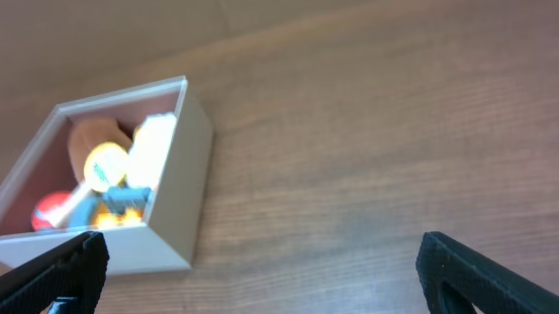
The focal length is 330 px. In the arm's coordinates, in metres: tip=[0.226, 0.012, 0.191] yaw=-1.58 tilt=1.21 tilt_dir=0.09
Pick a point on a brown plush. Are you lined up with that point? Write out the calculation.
Brown plush: pixel (95, 131)
Spot straight below the gripper: below the picture
Gap right in the picture ≈ -0.237 m
Gap up in the picture ≈ 0.230 m
Picture right, in the arm's axes = (cos(yaw), sin(yaw)) = (cos(-1.58), sin(-1.58)) = (-0.009, -1.000)
Picture up, in the arm's axes = (-sin(yaw), cos(yaw)) = (1.000, -0.009)
Move = gap right × picture right + gap up × picture up = -0.237 × (-0.009, -1.000) + 0.230 × (1.000, -0.009) = (0.232, 0.235) m
Target = tip + move = (0.226, 0.012) + (0.232, 0.235) = (0.458, 0.247) m
Length of the move = √(0.232² + 0.235²) = 0.330 m
Lined up (within 0.02 m)? 0.330 ≥ 0.02, so no
